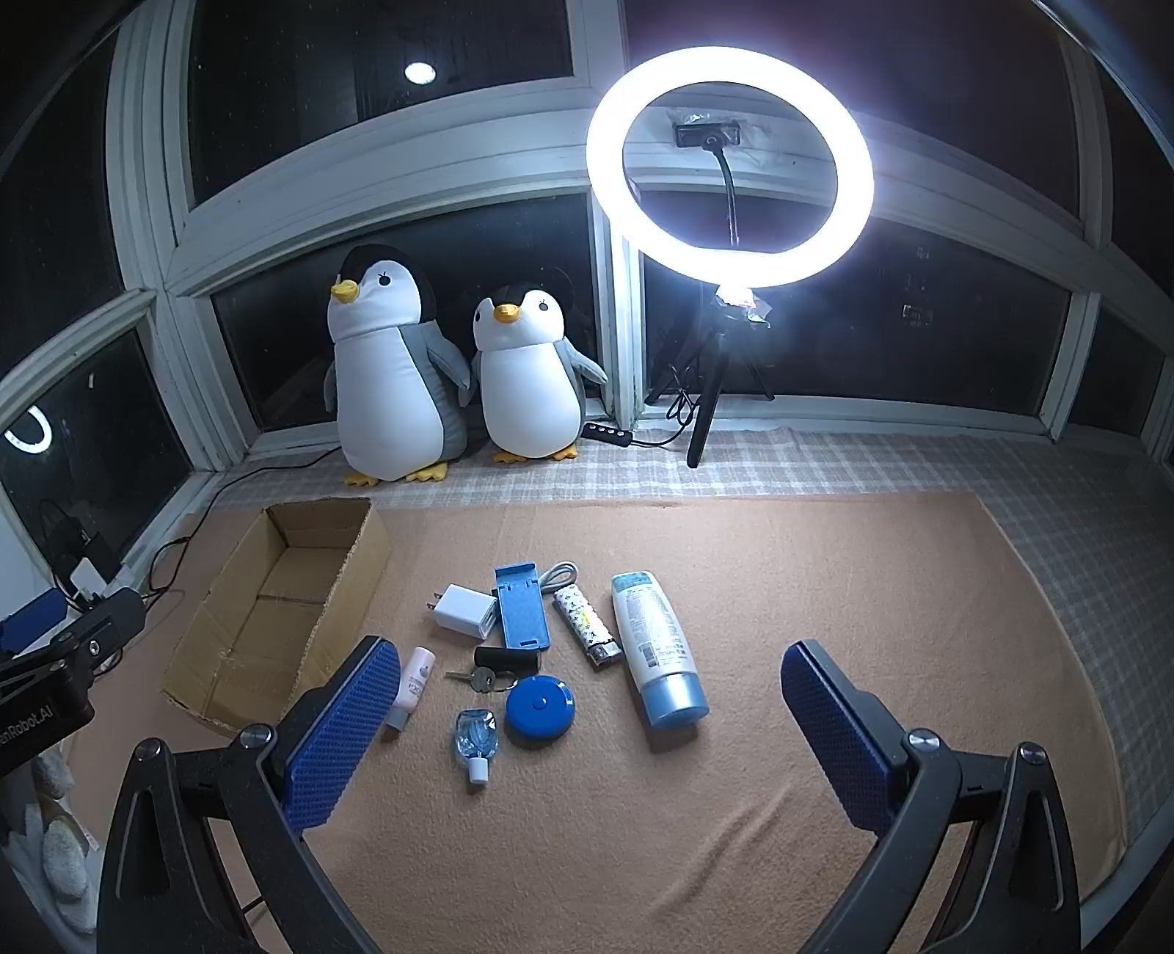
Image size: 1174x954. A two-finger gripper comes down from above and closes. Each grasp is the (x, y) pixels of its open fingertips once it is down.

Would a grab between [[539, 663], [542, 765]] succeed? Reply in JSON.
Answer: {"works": false, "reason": "blocked"}

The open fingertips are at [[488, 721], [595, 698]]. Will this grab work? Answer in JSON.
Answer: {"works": false, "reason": "blocked"}

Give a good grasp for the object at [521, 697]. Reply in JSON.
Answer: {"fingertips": [[514, 755], [566, 668]]}

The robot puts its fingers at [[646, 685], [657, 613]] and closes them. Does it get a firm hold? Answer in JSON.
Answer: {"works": false, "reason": "too_narrow"}

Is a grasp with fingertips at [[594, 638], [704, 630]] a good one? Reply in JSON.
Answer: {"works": true}

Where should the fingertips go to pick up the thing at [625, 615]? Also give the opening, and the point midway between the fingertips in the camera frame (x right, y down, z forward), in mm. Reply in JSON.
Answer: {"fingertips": [[610, 657], [693, 637]], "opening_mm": 67, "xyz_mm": [49, 106, 338]}

